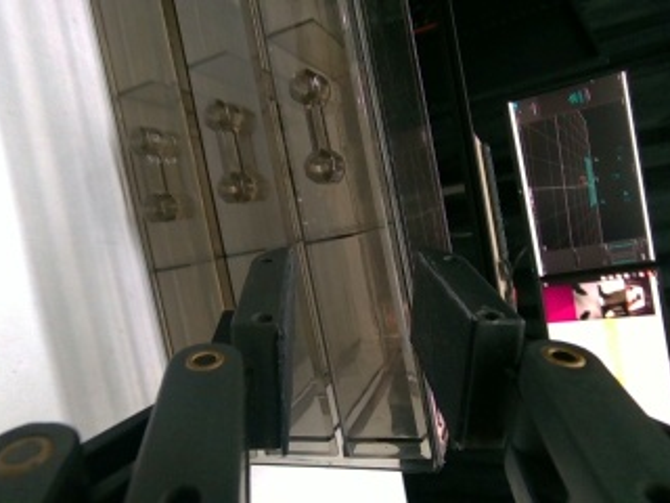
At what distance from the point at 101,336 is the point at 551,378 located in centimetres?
14.8

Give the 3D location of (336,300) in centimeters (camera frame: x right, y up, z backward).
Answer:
(0.0, -1.7, -15.9)

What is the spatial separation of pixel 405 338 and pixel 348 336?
0.020 metres

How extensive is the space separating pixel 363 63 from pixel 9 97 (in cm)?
11.3

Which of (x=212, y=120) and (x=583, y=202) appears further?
(x=583, y=202)

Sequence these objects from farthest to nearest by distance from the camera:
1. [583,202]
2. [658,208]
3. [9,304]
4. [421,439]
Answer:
[658,208]
[583,202]
[421,439]
[9,304]

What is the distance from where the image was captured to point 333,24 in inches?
5.73

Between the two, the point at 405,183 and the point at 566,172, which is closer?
the point at 405,183

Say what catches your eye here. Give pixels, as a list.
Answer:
- small clear dumbbell-shaped handle (319, 124)

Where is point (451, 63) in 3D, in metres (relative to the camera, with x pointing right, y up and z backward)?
(0.314, 0.508, -1.244)

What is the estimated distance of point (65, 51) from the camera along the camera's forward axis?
0.162 metres

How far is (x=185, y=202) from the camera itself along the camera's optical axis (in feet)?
0.557

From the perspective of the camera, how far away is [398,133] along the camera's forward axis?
160 millimetres

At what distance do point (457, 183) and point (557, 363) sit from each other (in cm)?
146.6

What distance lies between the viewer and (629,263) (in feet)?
4.517

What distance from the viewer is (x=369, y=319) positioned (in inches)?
6.15

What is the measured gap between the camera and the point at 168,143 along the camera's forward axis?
16.8 cm

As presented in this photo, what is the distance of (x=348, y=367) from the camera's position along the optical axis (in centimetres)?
16.1
